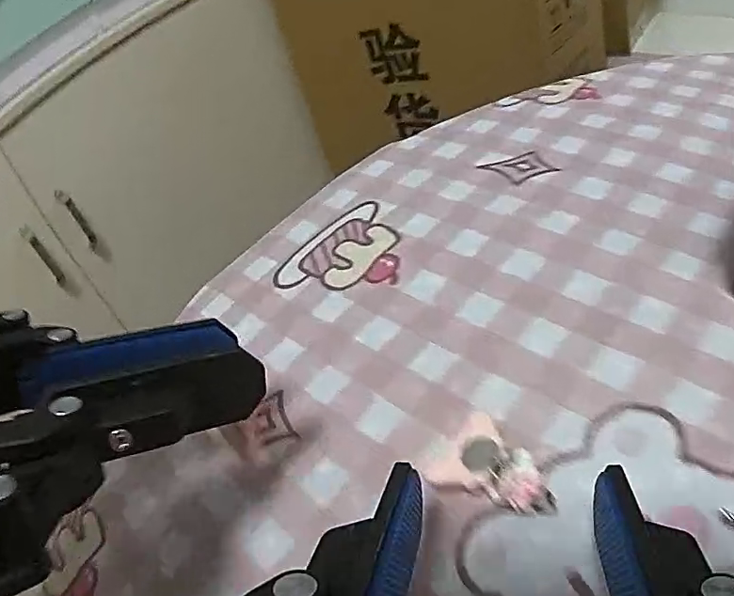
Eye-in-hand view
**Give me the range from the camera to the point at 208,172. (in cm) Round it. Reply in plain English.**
The distance between the lens and the point at 208,172 is 90 cm.

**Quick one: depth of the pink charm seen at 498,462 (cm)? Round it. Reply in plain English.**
The camera sees the pink charm seen at 498,462 at a depth of 14 cm.

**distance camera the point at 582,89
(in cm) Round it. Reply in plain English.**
The range from the camera to the point at 582,89 is 26 cm.

